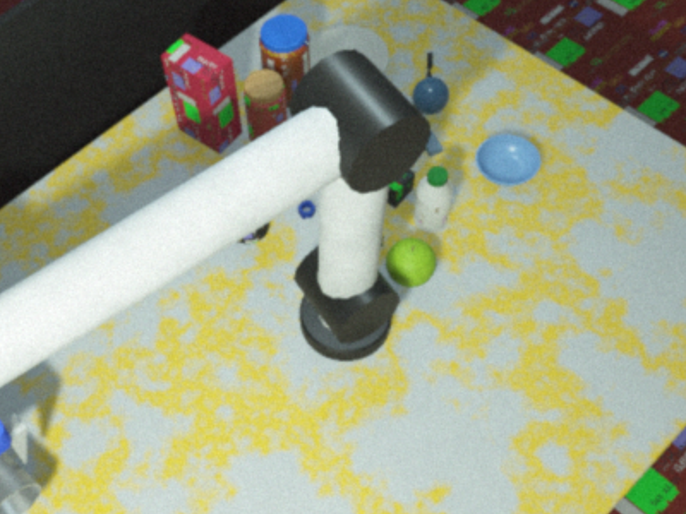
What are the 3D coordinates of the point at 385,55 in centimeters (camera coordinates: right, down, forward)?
(7.0, -35.0, 154.2)

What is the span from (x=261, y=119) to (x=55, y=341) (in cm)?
66.8

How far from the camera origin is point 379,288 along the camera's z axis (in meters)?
1.155

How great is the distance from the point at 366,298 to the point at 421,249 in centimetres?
17.1

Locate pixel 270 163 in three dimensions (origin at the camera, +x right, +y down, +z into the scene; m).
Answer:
(-0.073, -0.092, 0.856)

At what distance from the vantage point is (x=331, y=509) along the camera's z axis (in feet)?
3.724

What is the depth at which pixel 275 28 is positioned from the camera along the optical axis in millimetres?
1407

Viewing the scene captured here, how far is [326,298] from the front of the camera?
116.2cm

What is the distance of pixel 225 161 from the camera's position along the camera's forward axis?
86.5cm

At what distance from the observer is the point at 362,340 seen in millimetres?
1231

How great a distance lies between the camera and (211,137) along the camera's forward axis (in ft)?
4.683

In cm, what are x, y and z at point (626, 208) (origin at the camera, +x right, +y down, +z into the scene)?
(43.4, -7.4, 139.7)

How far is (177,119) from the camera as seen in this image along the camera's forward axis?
1.456 m

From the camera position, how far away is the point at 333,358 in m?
1.244
